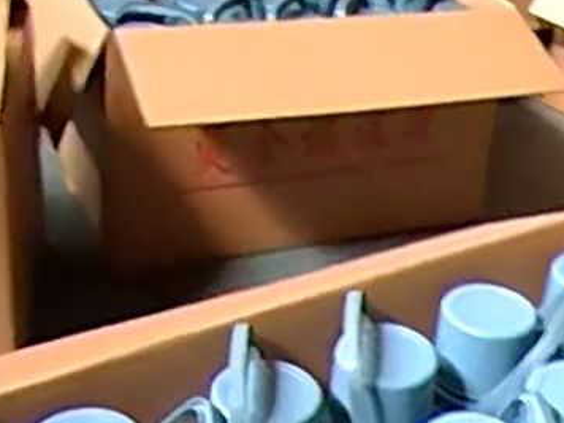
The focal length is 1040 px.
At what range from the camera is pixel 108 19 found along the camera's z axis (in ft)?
5.017

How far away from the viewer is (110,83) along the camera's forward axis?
1.443 m

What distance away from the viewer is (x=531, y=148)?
6.625 feet

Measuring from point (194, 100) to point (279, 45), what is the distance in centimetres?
20.1

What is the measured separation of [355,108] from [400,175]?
19.6 centimetres

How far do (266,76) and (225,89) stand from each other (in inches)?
3.18

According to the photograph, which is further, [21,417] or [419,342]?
[419,342]

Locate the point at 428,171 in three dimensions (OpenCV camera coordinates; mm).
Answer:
(250, -68, 1757)

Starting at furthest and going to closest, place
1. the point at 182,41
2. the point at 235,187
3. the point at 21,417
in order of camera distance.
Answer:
the point at 235,187 → the point at 182,41 → the point at 21,417

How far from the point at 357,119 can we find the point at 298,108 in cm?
12.5

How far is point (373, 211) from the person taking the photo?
5.903 ft

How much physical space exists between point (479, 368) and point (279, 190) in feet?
2.567

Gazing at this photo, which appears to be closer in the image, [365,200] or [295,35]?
[295,35]

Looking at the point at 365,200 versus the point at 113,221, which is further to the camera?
the point at 365,200

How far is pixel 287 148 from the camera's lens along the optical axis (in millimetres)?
1606

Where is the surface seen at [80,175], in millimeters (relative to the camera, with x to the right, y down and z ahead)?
(-324, -59, 1703)

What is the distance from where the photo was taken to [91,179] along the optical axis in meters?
1.724

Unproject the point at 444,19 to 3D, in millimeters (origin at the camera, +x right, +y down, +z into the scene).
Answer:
(267, -316, 1694)

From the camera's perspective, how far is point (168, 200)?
5.175ft

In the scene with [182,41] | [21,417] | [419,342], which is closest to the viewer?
[21,417]

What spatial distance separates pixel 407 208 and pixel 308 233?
0.180 meters

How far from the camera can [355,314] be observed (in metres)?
0.901

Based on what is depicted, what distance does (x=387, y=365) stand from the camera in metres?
0.885
